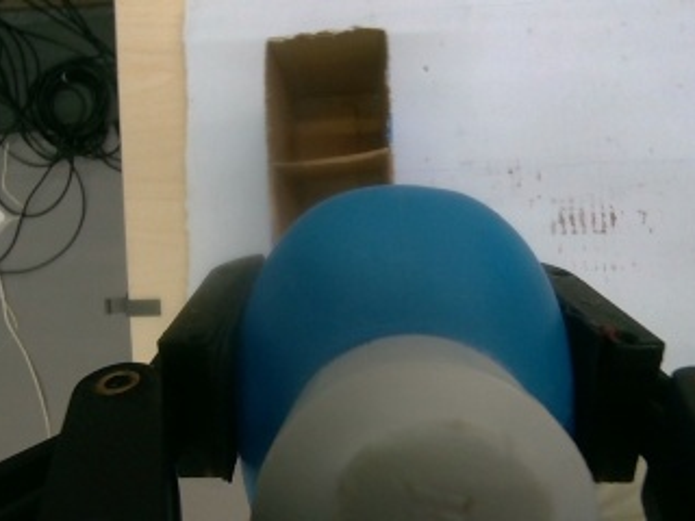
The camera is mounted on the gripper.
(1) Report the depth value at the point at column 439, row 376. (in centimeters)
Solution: About 5.9 cm.
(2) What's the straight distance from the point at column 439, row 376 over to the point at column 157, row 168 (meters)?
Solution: I get 0.584 m.
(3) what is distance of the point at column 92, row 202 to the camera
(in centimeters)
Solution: It's roughly 128.7 cm from the lens.
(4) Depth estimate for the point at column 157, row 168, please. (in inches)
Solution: The depth is 22.6 in.
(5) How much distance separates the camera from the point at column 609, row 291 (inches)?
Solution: Around 20.1 in.
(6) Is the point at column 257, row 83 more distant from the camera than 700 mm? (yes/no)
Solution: No
